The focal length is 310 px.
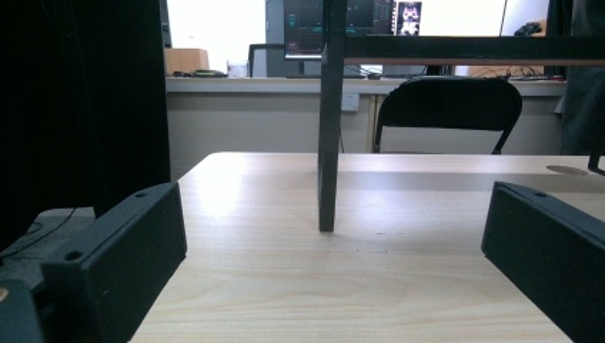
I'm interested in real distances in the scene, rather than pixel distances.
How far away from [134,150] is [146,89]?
0.776 ft

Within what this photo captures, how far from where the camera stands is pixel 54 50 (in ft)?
3.71

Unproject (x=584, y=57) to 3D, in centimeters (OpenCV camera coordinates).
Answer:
(21.2, -8.5, 23.0)

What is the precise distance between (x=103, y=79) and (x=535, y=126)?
188.8cm

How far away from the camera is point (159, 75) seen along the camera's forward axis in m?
1.14

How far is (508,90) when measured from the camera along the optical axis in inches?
35.55

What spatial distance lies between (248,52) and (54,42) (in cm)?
129.5

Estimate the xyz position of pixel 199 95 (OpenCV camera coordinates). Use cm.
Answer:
(-48.8, -36.4, 148.0)

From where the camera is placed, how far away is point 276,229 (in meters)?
0.28

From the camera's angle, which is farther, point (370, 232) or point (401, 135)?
point (401, 135)

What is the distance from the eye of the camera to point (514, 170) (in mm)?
431

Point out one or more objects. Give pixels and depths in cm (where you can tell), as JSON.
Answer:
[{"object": "black chair", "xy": [448, 107], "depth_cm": 95.5}, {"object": "rack leg", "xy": [328, 135]}]

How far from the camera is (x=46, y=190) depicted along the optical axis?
1091mm

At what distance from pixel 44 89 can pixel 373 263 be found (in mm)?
1350

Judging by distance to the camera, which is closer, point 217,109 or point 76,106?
point 76,106

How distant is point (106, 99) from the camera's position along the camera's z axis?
1.17m

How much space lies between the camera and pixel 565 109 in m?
1.27

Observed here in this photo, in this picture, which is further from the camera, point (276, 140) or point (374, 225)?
point (276, 140)
